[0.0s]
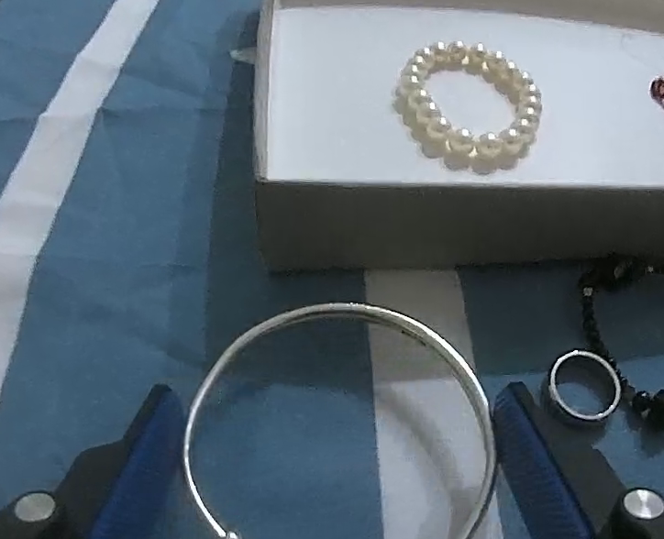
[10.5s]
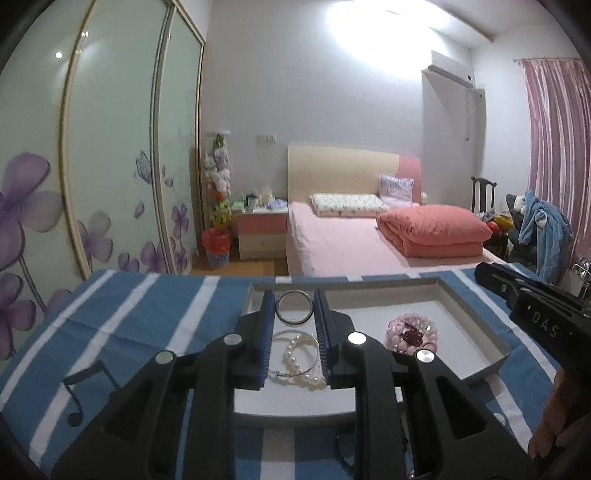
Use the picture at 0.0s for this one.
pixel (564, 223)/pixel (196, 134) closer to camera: Pixel (564, 223)
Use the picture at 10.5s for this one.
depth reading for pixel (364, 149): 214 centimeters
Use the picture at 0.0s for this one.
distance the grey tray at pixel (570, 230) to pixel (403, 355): 6 centimeters
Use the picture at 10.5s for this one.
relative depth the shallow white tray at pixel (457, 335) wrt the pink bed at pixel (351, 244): -110 centimeters
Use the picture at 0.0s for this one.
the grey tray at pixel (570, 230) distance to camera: 15 centimeters
